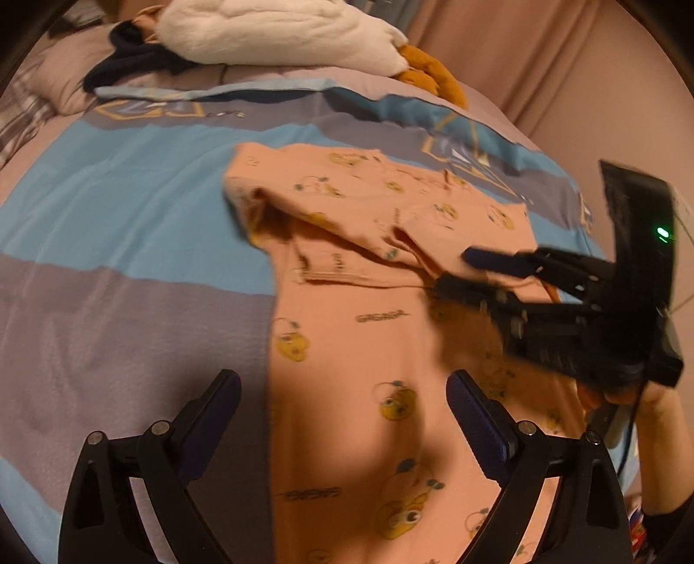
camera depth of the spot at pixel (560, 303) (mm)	112
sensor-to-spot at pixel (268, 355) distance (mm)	142
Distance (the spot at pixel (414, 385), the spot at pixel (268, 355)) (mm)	88
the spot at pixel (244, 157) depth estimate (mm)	221
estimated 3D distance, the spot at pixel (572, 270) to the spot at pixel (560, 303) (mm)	50
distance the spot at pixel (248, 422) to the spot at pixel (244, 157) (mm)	230
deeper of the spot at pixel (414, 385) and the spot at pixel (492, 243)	spot at pixel (492, 243)
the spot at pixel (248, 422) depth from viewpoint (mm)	119
